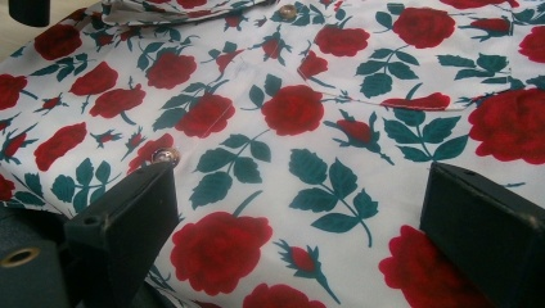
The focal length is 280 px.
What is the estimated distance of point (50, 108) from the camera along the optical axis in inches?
6.89

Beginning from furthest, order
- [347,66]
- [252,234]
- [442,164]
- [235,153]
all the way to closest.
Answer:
[347,66]
[235,153]
[252,234]
[442,164]

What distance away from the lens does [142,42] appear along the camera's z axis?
20.4 centimetres

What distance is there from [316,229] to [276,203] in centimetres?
1.9

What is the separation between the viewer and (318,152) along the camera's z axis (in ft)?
0.415

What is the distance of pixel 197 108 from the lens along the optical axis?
0.507 ft

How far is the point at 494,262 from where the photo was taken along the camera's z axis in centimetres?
6.4

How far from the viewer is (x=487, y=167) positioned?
10.9 centimetres

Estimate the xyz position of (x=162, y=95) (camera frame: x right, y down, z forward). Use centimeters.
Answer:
(-6.5, -3.5, 16.6)

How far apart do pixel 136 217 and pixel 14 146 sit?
0.147 meters

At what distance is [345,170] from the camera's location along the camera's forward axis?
0.391 ft

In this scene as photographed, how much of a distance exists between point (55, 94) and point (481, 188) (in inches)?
9.06

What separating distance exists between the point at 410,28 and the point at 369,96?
0.200ft

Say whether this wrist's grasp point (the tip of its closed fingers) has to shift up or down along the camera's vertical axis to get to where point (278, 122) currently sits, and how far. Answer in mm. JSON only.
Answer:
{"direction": "up", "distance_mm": 22}

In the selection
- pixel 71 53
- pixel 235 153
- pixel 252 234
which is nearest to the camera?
pixel 252 234

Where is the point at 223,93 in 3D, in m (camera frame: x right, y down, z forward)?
(-0.028, -0.035, 0.161)

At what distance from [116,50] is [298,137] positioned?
163mm

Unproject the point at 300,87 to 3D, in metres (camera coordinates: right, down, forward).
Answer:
(0.015, -0.036, 0.153)

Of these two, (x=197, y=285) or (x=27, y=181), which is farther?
(x=27, y=181)

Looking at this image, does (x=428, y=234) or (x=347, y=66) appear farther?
(x=347, y=66)

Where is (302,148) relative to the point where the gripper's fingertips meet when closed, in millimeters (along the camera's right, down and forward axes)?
(5, -9, 16)

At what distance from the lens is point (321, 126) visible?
13.5 centimetres

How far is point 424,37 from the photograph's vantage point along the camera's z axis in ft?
0.521

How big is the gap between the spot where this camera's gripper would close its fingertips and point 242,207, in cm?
2.6

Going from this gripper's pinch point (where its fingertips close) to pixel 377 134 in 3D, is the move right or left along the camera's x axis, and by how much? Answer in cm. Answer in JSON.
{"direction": "right", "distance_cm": 3.9}

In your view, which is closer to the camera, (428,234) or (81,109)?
(428,234)

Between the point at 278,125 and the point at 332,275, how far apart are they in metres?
0.073
